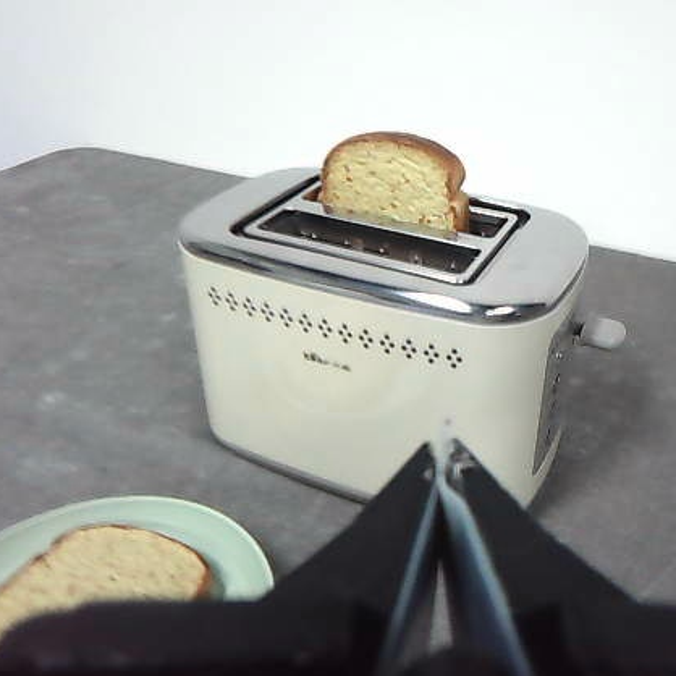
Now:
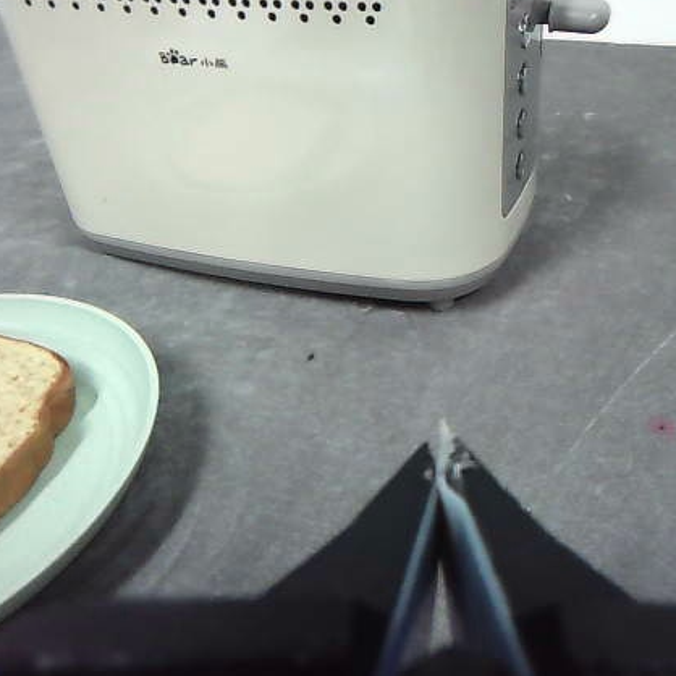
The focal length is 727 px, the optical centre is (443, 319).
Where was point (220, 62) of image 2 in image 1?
[345, 367]
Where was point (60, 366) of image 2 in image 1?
[203, 568]
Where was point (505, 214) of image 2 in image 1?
[535, 472]
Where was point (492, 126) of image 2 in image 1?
[531, 425]
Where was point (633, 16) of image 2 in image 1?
[661, 237]
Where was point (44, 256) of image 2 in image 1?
[181, 444]
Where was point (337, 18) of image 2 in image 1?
[431, 360]
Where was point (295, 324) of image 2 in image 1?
hidden
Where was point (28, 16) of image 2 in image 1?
[213, 310]
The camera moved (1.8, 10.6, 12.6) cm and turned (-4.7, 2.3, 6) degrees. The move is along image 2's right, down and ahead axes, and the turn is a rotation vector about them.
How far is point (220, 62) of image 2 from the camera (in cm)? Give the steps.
Match in image 1: (345, 367)
Lens distortion: small
Corrected for the turn = (345, 367) rotated by (4.7, -2.3, -6) degrees = (318, 319)
Disparity in y = 319 - 62 = 257 px
Pixels from centre = 319 - 319 = 0 px
Depth = (focal length × move down - pixels from centre × move ahead) / disparity = (727 × 10.6 - 0 × 12.6) / 257 = (7706.2 - 0) / 257 = 7706.2 / 257 = 30.0 cm
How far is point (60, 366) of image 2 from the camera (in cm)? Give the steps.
Match in image 1: (203, 568)
Lens distortion: small
Corrected for the turn = (203, 568) rotated by (4.7, -2.3, -6) degrees = (201, 531)
Disparity in y = 531 - 366 = 165 px
Pixels from centre = 531 - 319 = 212 px
Depth = (focal length × move down - pixels from centre × move ahead) / disparity = (727 × 10.6 - 212 × 12.6) / 165 = (7706.2 - 2671.2) / 165 = 5035 / 165 = 30.5 cm
